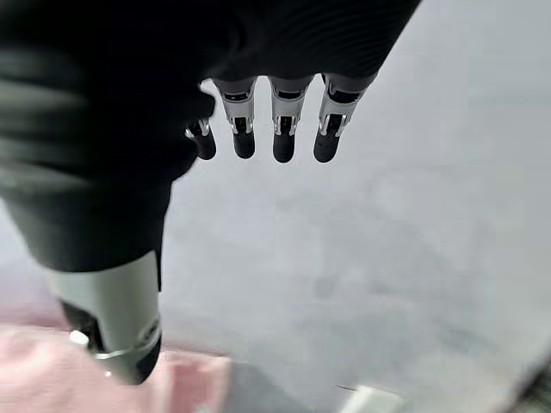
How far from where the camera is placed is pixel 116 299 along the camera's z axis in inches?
2.71

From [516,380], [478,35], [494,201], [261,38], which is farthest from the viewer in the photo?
[516,380]

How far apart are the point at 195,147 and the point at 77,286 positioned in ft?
0.144

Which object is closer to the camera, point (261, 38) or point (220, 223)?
point (261, 38)

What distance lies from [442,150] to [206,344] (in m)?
0.399

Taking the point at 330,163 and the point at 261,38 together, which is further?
the point at 330,163

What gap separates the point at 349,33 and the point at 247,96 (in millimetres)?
74

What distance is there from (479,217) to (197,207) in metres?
0.401

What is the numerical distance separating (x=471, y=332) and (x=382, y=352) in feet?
0.579

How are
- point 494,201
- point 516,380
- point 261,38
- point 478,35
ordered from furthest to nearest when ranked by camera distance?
point 516,380, point 494,201, point 478,35, point 261,38

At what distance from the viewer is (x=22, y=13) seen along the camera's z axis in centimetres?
3.8

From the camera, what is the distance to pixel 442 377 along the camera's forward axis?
1.668 ft

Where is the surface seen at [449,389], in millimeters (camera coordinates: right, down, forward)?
(362, 327, 527)

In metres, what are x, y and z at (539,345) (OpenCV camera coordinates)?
(0.566, 0.256, 0.547)

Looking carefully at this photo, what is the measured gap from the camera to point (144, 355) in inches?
3.33

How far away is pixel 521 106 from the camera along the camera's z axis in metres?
0.354

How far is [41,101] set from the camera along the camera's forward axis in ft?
0.145

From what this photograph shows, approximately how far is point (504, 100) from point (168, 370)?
51.6cm

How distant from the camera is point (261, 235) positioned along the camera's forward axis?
331 mm

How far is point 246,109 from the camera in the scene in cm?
14.8

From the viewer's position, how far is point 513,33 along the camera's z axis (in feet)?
1.048

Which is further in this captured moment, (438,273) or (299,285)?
(438,273)

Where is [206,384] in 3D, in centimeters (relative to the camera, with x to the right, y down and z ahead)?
(-7.1, 20.7, 34.5)
